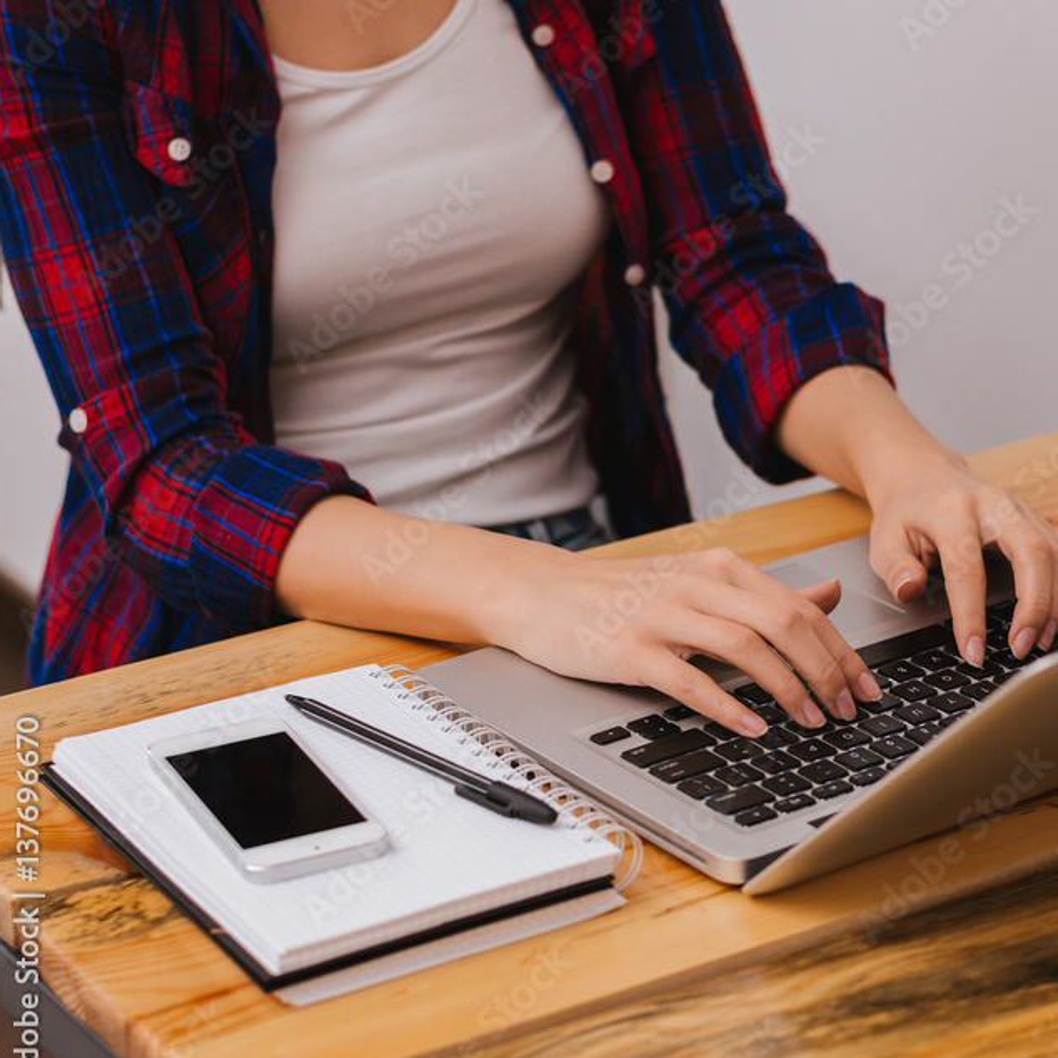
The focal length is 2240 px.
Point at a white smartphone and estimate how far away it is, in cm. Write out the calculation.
Pixel: (267, 800)
Endpoints: (159, 741), (374, 856)
Size in the image = sqrt((374 - 159)^2 + (856 - 741)^2) = 244 px
Actual size: about 8.4 cm
Distance = focal length * actual size / size in the image = 2240 * 8.4 / 244 = 77.1 cm
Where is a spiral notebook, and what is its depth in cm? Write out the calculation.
Pixel: (379, 896)
Endpoints: (49, 781), (634, 871)
Size in the image = sqrt((634 - 49)^2 + (871 - 781)^2) = 592 px
Actual size: about 19.9 cm
Distance = focal length * actual size / size in the image = 2240 * 19.9 / 592 = 75.3 cm
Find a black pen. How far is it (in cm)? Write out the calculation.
Pixel: (433, 765)
Endpoints: (286, 695), (553, 821)
Size in the image = sqrt((553 - 286)^2 + (821 - 695)^2) = 295 px
Actual size: about 10.3 cm
Distance = focal length * actual size / size in the image = 2240 * 10.3 / 295 = 78.2 cm
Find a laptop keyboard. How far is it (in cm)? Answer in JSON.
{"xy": [838, 746], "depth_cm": 81.3}
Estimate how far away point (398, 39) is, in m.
1.15
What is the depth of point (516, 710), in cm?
86.0
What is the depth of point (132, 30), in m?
1.02
